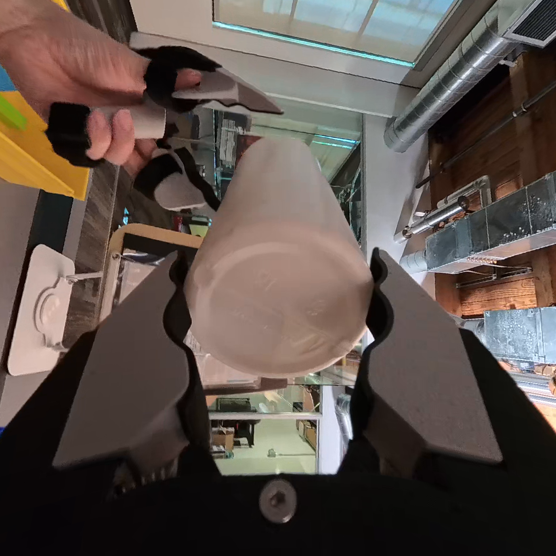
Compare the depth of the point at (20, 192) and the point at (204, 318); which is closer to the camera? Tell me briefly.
The point at (204, 318), I think.
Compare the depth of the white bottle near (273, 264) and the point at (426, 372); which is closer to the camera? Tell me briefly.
The point at (426, 372), I think.
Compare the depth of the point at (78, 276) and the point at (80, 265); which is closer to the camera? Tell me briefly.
The point at (78, 276), I think.
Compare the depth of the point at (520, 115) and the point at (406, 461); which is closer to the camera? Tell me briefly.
The point at (406, 461), I think.
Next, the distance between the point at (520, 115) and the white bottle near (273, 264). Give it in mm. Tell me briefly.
3032 mm
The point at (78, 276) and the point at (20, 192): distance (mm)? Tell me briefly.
Best guess: 185 mm.
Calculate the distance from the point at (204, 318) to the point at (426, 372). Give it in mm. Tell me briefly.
Straight line: 74 mm.
